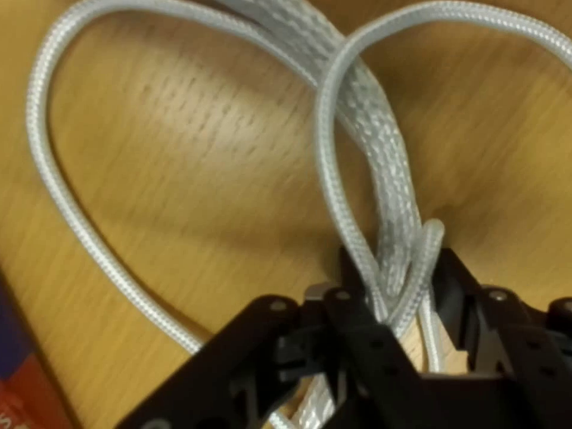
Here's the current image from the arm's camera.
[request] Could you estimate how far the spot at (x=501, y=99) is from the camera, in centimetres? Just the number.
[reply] 14.5
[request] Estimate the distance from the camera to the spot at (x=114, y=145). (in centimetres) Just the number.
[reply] 16.1
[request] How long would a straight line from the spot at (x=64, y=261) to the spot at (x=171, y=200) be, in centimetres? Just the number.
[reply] 5.0
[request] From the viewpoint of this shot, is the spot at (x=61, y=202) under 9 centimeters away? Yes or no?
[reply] no
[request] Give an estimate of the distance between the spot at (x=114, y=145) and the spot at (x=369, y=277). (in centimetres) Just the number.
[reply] 10.2
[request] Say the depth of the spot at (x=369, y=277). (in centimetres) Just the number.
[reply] 15.0
